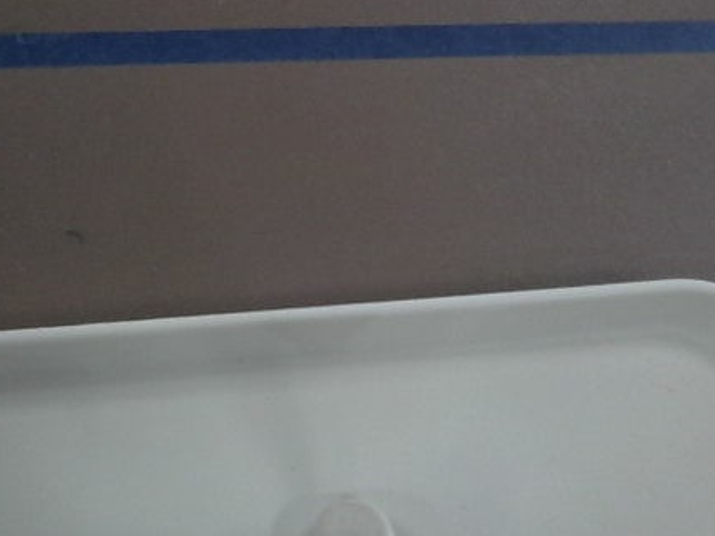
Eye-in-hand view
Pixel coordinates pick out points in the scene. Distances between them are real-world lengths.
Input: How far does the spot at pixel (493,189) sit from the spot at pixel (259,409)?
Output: Around 3.4 in
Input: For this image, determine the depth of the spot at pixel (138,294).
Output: Around 7.5 in
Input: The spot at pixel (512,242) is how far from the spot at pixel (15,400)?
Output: Around 5.1 in
